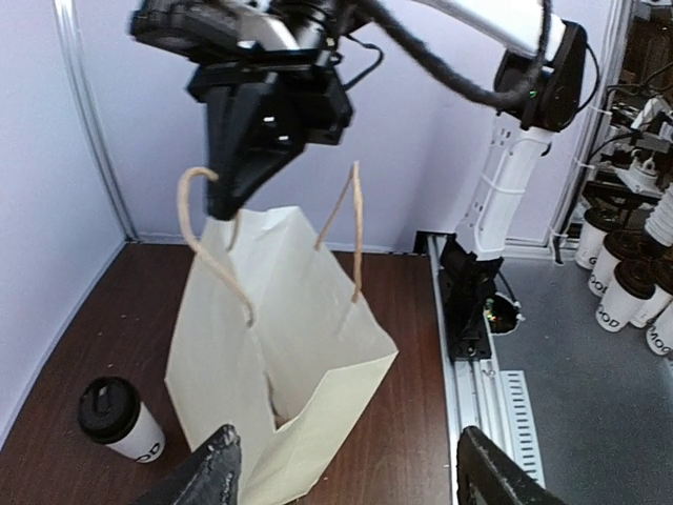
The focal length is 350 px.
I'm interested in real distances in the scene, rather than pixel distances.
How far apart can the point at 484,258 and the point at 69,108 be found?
82.9 centimetres

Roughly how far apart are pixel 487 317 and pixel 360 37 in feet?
1.697

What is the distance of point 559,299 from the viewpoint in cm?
59.4

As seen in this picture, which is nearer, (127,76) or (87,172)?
(127,76)

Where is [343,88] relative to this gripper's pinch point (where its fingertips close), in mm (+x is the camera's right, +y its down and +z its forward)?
(-3, -160, 107)

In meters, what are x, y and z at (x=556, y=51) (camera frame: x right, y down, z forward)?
(0.216, -0.217, 0.274)

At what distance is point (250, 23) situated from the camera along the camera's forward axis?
6.08 inches

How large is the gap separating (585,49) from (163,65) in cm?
66.9

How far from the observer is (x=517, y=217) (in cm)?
68.2

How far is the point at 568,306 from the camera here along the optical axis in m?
0.579

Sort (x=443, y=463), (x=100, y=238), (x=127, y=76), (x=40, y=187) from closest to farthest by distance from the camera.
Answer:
(x=443, y=463) < (x=40, y=187) < (x=127, y=76) < (x=100, y=238)

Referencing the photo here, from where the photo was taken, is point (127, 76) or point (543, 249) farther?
point (543, 249)

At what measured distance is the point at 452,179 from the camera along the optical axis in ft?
2.158

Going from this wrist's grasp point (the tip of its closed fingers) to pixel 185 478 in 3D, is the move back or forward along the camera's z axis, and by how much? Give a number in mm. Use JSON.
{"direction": "back", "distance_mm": 31}

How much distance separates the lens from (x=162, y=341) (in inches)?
21.09

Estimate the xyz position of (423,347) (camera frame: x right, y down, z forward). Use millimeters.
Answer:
(120, 131, 531)

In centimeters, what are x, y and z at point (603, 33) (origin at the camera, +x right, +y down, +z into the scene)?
(45.7, -40.8, 42.2)

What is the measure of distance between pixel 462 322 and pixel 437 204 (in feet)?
0.859

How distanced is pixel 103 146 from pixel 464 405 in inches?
33.96

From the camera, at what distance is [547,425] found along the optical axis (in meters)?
0.413

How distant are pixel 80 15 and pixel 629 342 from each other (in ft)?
4.085

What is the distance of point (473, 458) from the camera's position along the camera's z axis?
7.9 centimetres

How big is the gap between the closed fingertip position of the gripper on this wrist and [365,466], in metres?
0.363

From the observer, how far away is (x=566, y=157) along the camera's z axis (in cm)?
58.3

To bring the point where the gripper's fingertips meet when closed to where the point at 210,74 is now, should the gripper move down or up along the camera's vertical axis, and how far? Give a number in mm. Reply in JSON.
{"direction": "up", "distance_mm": 169}

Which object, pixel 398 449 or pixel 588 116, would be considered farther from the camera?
pixel 588 116

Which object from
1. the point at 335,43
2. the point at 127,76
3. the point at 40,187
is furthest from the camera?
the point at 127,76
